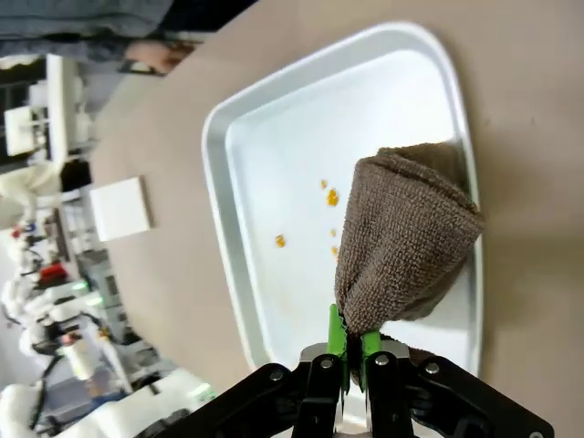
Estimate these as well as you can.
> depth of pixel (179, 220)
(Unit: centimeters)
52.6 cm
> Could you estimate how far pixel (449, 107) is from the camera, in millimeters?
200 mm
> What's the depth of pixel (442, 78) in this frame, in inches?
7.8 in
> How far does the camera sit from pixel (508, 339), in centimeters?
20.2 cm
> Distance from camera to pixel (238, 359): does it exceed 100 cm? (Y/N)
N
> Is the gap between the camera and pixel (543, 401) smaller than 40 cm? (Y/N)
Y
